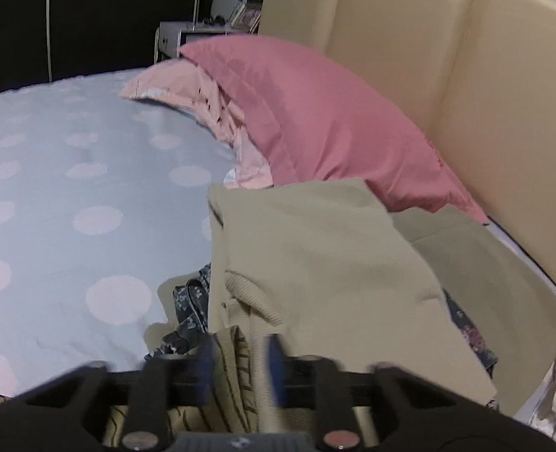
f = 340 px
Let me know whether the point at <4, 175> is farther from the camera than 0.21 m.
yes

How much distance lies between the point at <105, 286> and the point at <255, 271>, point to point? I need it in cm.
It's about 22.7 cm.

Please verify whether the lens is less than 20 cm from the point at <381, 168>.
no

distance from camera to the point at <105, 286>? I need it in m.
0.336 m or so.

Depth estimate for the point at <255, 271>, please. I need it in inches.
About 7.6 in from the camera.

